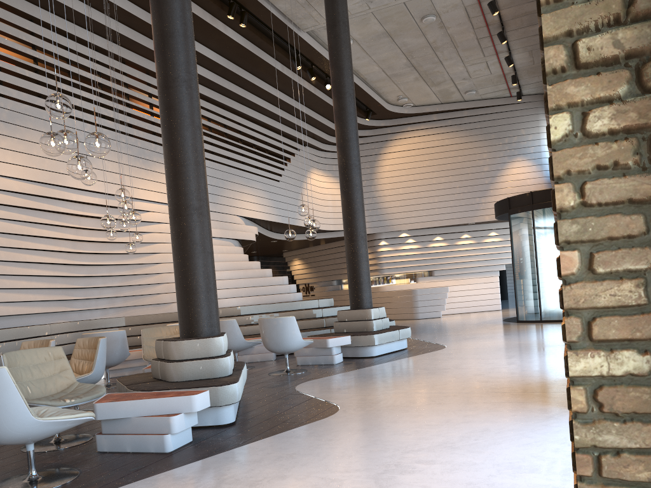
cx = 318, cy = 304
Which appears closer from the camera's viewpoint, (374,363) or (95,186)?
(374,363)

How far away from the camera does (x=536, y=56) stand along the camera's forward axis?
13199mm

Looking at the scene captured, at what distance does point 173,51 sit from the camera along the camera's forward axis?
5015 millimetres

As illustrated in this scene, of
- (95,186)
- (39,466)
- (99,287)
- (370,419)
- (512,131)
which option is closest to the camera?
(39,466)

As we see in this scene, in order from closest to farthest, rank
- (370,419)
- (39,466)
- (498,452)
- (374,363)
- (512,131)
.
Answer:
1. (498,452)
2. (39,466)
3. (370,419)
4. (374,363)
5. (512,131)

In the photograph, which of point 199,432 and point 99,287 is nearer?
point 199,432

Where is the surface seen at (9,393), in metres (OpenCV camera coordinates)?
(-1.75, 0.50, 3.16)

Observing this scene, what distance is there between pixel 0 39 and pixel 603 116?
27.4 feet

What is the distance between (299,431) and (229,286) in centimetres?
685

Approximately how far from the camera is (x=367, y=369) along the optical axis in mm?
7121

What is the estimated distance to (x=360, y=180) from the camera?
9.11 meters

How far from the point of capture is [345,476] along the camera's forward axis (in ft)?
10.1

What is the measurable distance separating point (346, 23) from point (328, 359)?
543 cm

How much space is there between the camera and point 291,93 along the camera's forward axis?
13157 mm

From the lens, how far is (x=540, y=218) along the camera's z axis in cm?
1173

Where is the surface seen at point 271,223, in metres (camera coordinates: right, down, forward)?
(-1.20, -2.05, 14.11)

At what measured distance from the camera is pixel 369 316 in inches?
348

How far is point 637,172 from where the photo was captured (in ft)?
4.57

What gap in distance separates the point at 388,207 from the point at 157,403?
45.0 feet

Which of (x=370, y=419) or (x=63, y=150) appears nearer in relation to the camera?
(x=63, y=150)

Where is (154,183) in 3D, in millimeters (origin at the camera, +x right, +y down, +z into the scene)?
(-2896, -2141, 9887)

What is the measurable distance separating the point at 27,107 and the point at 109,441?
5.69 metres

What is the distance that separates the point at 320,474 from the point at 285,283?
27.8ft
